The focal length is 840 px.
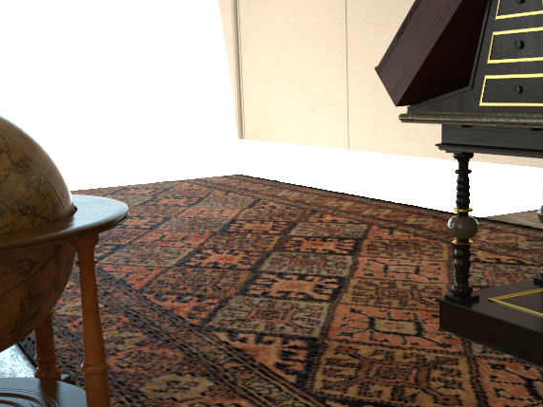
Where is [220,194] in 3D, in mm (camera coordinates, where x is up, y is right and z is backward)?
(115, -631, -10449)

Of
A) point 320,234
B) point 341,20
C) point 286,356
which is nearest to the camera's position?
point 286,356

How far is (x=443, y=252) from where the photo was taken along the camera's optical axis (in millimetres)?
6520

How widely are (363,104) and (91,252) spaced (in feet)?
43.3

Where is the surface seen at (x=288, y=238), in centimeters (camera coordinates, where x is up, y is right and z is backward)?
(-31, 14, -735)

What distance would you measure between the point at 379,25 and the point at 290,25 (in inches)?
130

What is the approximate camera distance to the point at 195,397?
3.68m

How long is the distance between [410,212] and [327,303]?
3454 mm

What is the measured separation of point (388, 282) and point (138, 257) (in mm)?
2174

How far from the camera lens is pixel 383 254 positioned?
6.54 meters

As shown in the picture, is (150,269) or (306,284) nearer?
(306,284)

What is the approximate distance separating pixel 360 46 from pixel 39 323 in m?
13.2

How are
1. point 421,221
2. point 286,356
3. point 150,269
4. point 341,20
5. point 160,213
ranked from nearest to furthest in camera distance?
point 286,356
point 150,269
point 421,221
point 160,213
point 341,20

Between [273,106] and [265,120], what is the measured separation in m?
0.54

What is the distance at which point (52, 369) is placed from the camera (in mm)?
3428

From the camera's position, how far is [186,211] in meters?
9.16

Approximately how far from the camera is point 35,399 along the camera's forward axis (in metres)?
3.15

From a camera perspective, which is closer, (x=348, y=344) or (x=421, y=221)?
(x=348, y=344)

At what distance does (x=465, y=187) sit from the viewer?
439 cm

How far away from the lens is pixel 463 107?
160 inches

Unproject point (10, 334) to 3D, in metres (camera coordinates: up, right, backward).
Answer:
(-0.43, -0.85, -2.69)

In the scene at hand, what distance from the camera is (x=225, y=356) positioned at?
4.23m

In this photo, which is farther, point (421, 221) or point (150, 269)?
point (421, 221)
